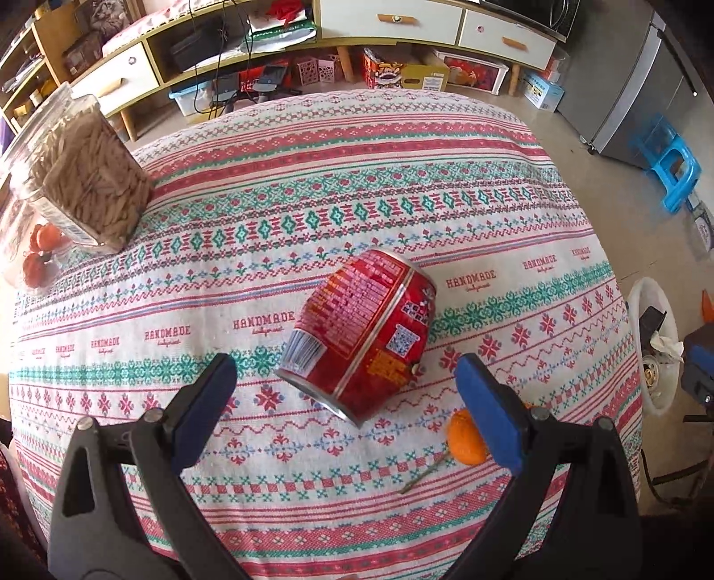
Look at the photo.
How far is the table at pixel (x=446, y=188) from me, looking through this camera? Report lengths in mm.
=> ~203 mm
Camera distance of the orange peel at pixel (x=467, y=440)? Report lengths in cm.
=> ~11.1 cm
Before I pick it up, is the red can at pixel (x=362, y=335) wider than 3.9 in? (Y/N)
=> N
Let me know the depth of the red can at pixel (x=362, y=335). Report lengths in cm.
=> ~12.8 cm
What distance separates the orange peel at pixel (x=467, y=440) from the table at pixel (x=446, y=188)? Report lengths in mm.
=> ~181 mm
